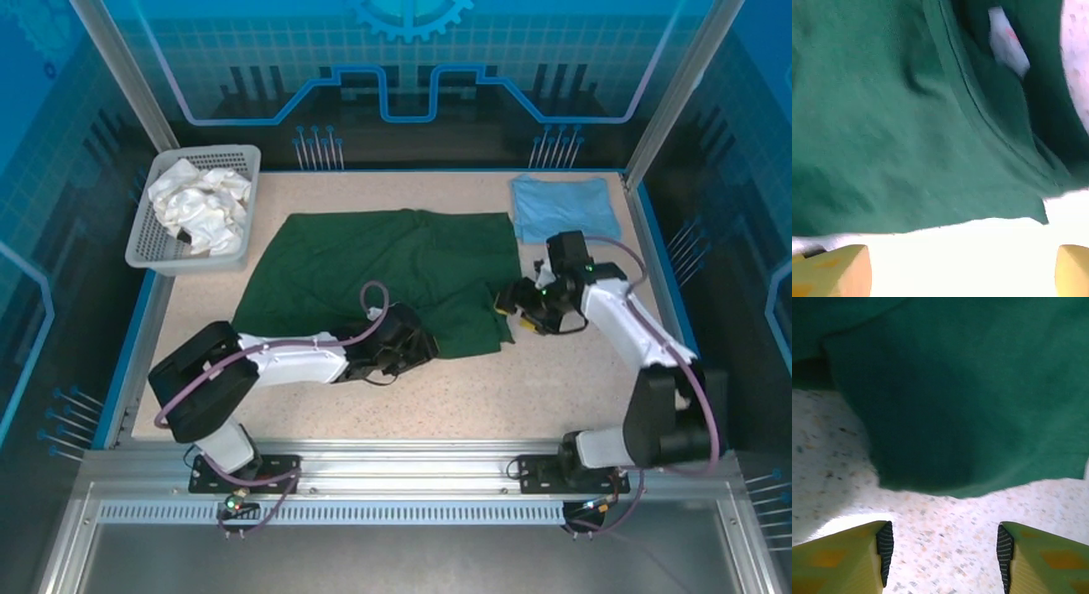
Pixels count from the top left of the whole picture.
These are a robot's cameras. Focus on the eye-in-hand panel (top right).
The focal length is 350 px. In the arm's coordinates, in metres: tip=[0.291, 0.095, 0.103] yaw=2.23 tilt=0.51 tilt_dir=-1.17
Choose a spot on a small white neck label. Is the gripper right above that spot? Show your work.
Small white neck label: pixel (1007, 40)
Spot straight below the gripper: (1033, 172)
Gap right in the picture ≈ -0.023 m
Gap up in the picture ≈ 0.052 m
Picture right, in the arm's axes = (cos(yaw), sin(yaw)) = (cos(2.23), sin(2.23)) = (-0.612, 0.790)
Picture up, in the arm's axes = (-sin(yaw), cos(yaw)) = (-0.790, -0.612)
Move = gap right · picture right + gap up · picture up = -0.023 · (-0.612, 0.790) + 0.052 · (-0.790, -0.612) = (-0.027, -0.050) m
Goal = tip + move = (0.291, 0.095) + (-0.027, -0.050) = (0.264, 0.045) m
Distance to move = √((-0.027)² + (-0.050)²) = 0.057 m
Lined up (within 0.02 m)? 0.057 ≥ 0.02, so no
